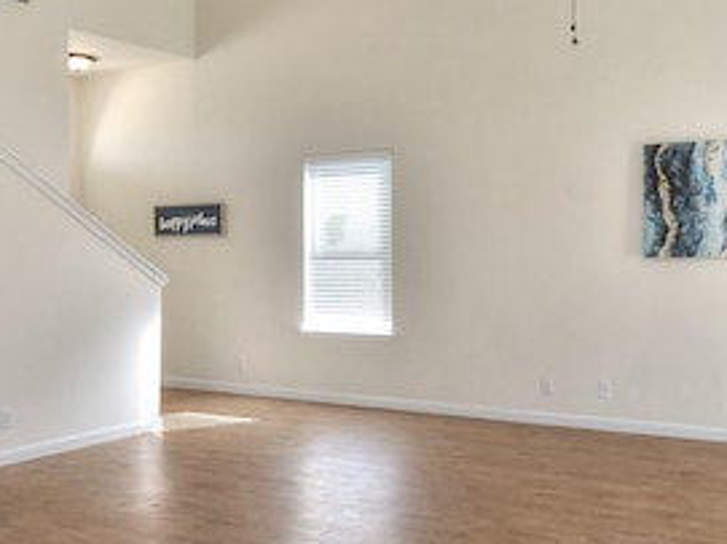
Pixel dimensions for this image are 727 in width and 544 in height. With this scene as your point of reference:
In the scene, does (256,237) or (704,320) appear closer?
(704,320)

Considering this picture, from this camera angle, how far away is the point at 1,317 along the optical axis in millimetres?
5693

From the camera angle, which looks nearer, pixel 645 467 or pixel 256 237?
pixel 645 467

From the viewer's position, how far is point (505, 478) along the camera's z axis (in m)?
4.77

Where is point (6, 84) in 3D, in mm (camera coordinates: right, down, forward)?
(-2617, -1446, 7170)

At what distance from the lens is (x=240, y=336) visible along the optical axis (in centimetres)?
795

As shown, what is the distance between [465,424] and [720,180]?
257 cm

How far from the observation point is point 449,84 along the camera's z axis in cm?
650

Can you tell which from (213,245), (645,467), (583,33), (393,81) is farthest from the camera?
(213,245)

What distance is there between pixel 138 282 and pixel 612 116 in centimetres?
354

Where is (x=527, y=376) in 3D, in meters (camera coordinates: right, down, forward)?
(1.22, 0.78, 6.17)

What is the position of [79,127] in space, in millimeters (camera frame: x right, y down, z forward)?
(-2691, -1447, 9138)

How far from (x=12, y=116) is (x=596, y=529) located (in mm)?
5559

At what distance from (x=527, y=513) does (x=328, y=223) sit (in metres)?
3.75

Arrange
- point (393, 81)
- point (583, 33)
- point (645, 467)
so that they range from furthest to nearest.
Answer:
point (393, 81) > point (583, 33) > point (645, 467)

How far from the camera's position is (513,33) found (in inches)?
241

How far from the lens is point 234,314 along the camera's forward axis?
7.98m

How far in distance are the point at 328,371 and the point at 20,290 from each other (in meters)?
2.47

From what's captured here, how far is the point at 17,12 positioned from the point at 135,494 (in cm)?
417

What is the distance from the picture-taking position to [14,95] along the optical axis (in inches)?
284

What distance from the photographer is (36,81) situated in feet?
24.0

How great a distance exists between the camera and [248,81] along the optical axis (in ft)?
25.6

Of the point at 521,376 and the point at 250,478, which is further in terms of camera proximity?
the point at 521,376
